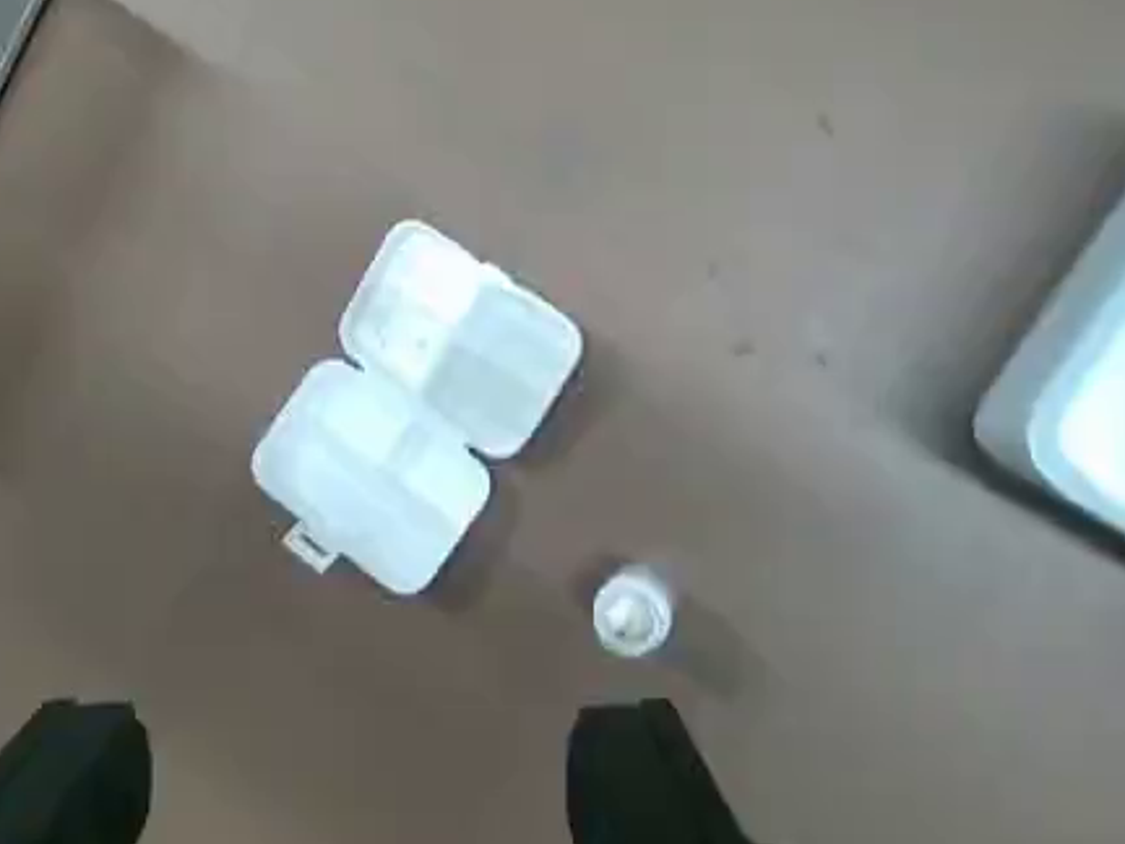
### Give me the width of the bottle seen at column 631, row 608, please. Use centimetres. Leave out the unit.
3.4

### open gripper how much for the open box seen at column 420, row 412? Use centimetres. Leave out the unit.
9.8

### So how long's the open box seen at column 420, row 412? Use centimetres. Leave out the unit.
16.3

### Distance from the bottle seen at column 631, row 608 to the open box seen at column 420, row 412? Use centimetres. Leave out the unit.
13.5

